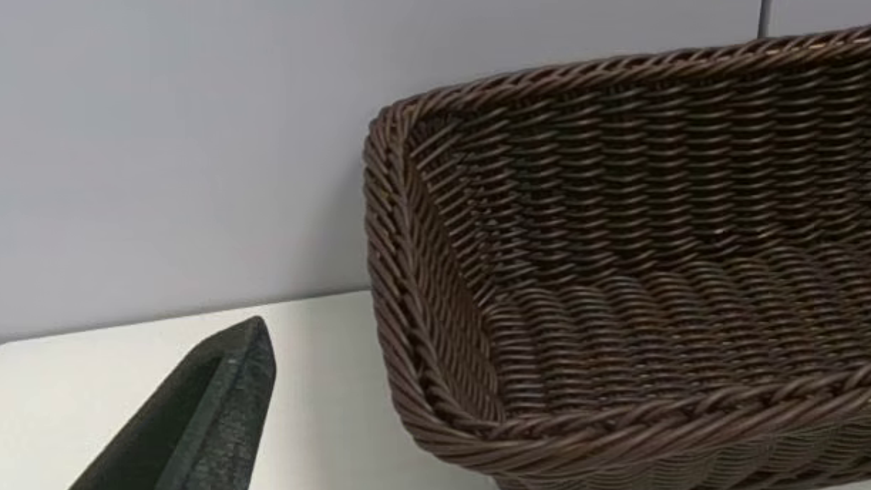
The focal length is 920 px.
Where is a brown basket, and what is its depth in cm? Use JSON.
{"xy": [702, 237], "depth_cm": 44.0}
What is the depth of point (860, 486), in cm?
36.5
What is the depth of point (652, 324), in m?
0.419
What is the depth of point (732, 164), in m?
0.418
